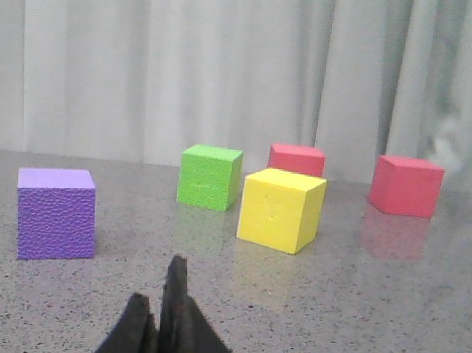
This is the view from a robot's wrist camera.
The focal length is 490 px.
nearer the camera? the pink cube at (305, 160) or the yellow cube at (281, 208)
the yellow cube
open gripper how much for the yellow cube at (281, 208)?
about 7.8 centimeters
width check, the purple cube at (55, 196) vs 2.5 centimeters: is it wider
yes
